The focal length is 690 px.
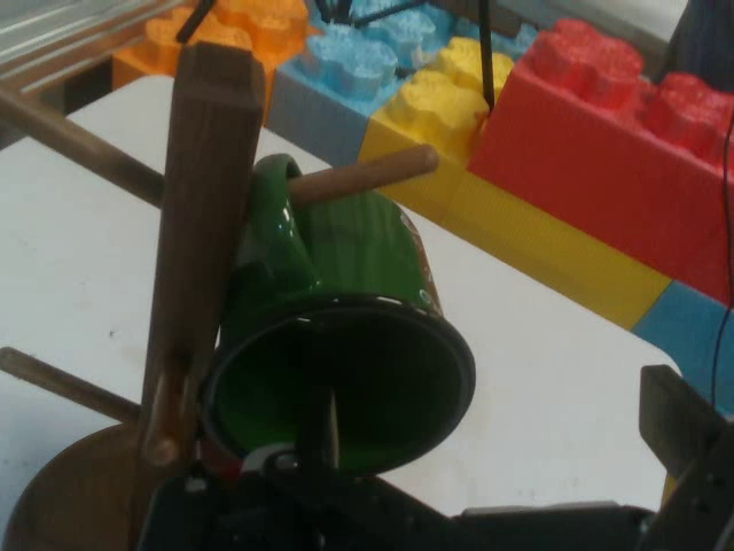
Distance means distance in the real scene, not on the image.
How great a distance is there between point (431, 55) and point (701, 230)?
0.509 metres

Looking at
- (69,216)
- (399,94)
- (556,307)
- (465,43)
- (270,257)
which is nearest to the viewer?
(270,257)

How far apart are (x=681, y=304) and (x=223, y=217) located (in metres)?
0.846

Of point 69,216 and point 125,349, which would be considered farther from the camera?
point 69,216

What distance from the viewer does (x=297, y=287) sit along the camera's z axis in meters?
0.205

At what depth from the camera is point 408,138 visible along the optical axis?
0.953 m

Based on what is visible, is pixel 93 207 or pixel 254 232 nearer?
pixel 254 232

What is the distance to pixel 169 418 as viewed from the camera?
20.9cm

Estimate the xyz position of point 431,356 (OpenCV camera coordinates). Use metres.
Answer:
(0.023, 0.029, 0.246)

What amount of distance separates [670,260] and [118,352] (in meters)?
0.690

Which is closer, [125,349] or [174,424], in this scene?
[174,424]

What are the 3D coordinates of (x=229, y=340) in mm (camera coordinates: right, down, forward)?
(-42, 20, 212)

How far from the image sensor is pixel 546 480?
1.681 ft

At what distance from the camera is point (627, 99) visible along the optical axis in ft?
2.845

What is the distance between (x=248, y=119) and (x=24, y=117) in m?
0.063

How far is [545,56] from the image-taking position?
2.763 feet

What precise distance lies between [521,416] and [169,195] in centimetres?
41.0

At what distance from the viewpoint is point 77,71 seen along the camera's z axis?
84.4 centimetres

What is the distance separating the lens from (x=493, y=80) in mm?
1071

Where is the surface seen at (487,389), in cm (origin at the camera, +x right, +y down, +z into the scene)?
(9.6, 9.2, 55.4)

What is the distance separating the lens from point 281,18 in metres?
1.011

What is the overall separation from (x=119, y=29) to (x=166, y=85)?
0.224 metres

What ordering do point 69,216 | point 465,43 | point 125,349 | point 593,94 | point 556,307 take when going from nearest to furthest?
point 125,349 → point 69,216 → point 556,307 → point 593,94 → point 465,43
